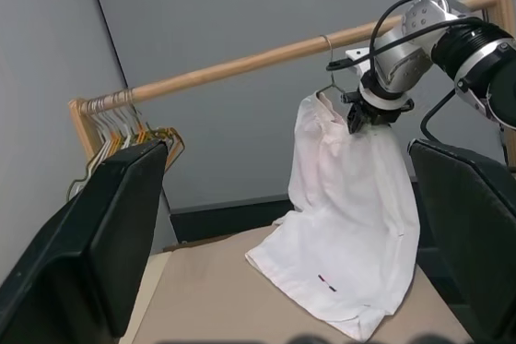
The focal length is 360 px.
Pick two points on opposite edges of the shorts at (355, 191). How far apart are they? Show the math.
Actual span: about 27.3 cm
Endpoints: (311, 314), (380, 125)
Span in pixels = sqrt((380 - 311)^2 + (314 - 125)^2) = 201 px
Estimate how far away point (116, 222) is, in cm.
6.7
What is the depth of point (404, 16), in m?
0.432
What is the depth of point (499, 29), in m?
0.339
